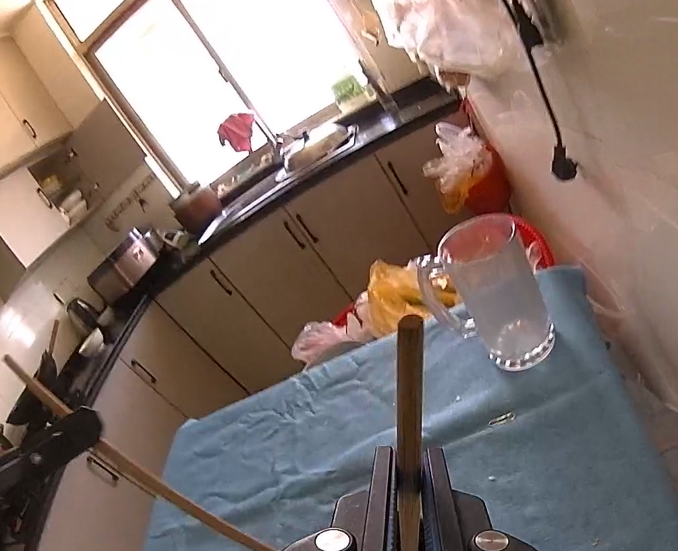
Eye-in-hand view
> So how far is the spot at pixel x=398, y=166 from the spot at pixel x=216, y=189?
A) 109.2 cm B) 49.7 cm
A
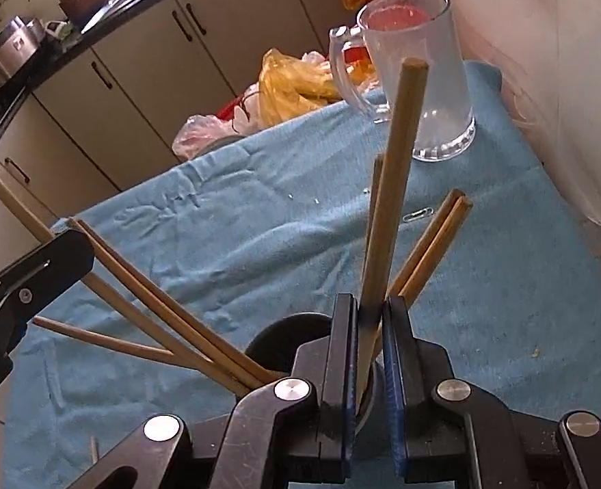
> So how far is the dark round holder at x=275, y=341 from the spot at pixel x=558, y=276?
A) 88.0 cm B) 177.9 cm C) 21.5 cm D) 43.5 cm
C
